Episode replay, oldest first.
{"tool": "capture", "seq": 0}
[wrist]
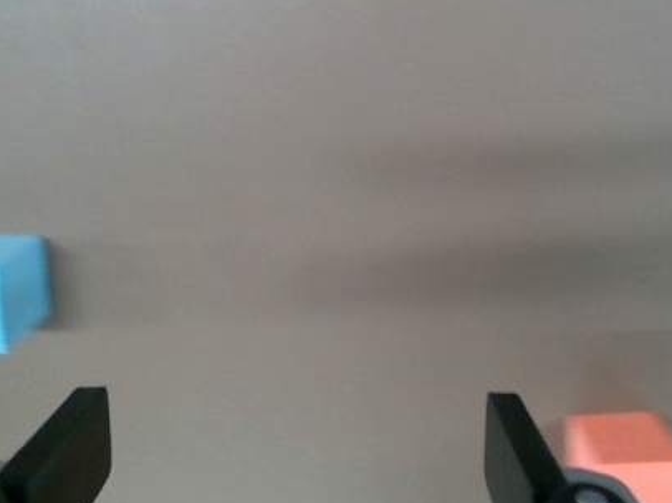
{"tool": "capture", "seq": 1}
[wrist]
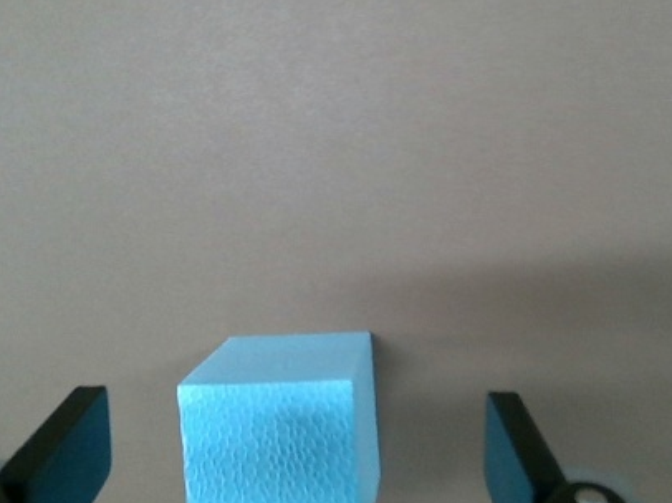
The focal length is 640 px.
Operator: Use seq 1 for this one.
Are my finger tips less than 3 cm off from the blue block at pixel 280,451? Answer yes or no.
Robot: No
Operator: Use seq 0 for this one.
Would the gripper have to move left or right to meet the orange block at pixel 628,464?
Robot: Right
